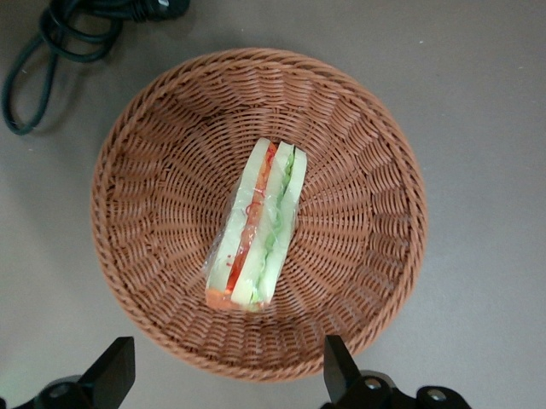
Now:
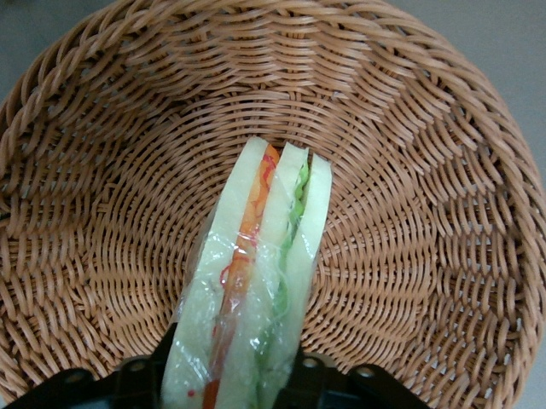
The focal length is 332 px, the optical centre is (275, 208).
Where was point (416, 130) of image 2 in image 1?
[348, 128]
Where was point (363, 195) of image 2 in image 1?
[320, 169]
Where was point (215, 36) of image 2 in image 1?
[226, 80]
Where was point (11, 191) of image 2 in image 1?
[115, 172]
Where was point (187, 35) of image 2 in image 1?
[210, 81]
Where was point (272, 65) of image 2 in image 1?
[260, 93]
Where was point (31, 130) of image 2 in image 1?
[128, 138]
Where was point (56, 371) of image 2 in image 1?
[138, 282]
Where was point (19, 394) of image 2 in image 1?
[121, 291]
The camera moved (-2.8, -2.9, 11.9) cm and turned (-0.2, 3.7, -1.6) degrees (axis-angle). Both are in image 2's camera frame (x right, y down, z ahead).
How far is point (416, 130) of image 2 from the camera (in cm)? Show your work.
In image 1: (348, 128)
Lens distortion: small
With the camera's turn undone = (348, 128) rotated by (0.2, -3.7, 1.6) degrees = (328, 130)
Disparity in x = 328 − 416 = -88 px
Pixels from centre = 328 − 275 = 53 px
Depth = (focal length × move right − pixels from centre × move ahead) / disparity = (332 × (-2.8) − 53 × 11.9) / (-88) = (-929.6 − 630.7) / (-88) = -1560.3 / (-88) = 17.7 cm
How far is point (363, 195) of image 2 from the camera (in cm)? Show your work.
In image 1: (320, 169)
Lens distortion: small
With the camera's turn undone = (320, 169) rotated by (0.2, -3.7, 1.6) degrees = (299, 169)
Disparity in x = 299 − 363 = -64 px
Pixels from centre = 299 − 275 = 24 px
Depth = (focal length × move right − pixels from centre × move ahead) / disparity = (332 × (-2.8) − 24 × 11.9) / (-64) = (-929.6 − 285.6) / (-64) = -1215.2 / (-64) = 19.0 cm
